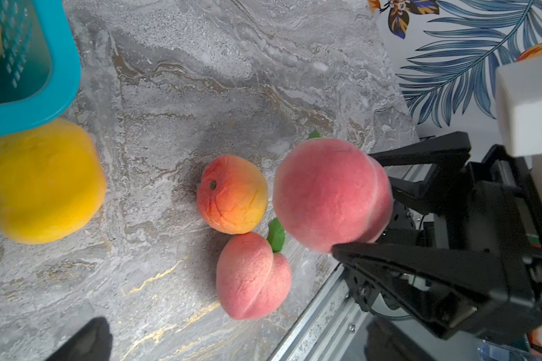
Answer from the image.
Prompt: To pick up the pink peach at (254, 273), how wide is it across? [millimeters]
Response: ~70 millimeters

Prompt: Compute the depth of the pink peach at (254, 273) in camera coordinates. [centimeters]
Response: ~24.7 centimeters

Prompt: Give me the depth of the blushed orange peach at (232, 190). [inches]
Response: ~9.7 inches

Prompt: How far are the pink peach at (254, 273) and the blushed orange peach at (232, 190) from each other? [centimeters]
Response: ~7.2 centimeters

